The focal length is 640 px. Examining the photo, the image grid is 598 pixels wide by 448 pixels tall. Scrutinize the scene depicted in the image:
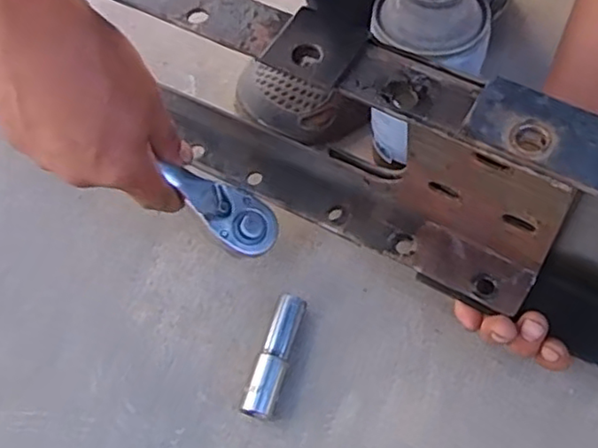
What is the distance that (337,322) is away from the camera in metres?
0.424

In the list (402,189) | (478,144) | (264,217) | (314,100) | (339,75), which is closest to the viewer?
(478,144)

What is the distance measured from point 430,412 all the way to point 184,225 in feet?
0.712

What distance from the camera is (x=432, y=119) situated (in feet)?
0.854

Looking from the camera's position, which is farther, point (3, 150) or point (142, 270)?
point (3, 150)

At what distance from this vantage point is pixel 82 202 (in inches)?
19.38

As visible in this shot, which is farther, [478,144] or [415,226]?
[415,226]

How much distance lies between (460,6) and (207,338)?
0.258 metres

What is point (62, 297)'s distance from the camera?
0.458m

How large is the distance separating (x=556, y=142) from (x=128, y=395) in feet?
1.000

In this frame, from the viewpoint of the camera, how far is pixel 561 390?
1.249 feet

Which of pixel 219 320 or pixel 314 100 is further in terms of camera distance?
pixel 314 100

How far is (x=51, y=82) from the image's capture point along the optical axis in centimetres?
31.8

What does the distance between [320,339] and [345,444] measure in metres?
0.068

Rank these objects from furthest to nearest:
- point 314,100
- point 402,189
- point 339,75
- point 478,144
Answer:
1. point 314,100
2. point 402,189
3. point 339,75
4. point 478,144

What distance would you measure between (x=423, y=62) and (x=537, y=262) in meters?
0.147

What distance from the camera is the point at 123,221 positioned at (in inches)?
18.91

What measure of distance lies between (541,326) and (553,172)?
0.412 ft

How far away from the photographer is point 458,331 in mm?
408

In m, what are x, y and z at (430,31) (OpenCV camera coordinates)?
(0.067, -0.098, 0.321)

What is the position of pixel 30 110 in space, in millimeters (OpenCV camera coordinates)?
(-130, -56, 330)

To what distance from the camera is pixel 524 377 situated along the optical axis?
38.9cm

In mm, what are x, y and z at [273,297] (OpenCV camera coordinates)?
(-17, 51, 440)
